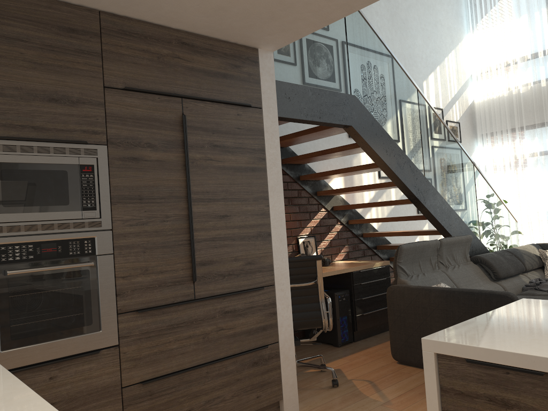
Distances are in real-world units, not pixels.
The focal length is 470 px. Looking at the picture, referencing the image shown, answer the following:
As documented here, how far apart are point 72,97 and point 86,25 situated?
1.25 ft

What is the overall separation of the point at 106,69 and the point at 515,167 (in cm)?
692

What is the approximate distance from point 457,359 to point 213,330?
1.60 m

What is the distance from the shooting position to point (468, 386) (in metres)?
1.41

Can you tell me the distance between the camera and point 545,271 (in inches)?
210

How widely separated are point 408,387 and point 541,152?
525cm

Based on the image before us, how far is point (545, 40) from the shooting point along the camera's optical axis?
7.09m

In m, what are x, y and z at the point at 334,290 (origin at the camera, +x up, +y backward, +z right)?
(-0.85, -4.75, 0.60)

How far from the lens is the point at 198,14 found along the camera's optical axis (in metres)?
2.57

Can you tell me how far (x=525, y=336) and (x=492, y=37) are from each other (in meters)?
7.48

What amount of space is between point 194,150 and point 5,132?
0.97 m

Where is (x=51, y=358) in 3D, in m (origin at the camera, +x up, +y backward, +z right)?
(-0.70, -2.16, -1.01)

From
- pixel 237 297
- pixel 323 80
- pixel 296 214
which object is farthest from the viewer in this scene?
pixel 296 214

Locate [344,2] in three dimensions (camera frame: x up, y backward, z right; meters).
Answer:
(1.09, -2.55, 0.38)

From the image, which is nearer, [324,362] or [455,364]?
[455,364]

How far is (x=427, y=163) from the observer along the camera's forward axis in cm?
476

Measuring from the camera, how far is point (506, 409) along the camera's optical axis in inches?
52.5

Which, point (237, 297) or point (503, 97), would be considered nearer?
point (237, 297)

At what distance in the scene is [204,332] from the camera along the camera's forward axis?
2689mm

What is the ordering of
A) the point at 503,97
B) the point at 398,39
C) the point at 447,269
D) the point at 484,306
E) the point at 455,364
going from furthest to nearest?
the point at 503,97 > the point at 398,39 > the point at 447,269 > the point at 484,306 > the point at 455,364

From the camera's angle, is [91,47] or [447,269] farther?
[447,269]

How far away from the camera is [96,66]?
7.84ft

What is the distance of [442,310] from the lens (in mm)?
3613
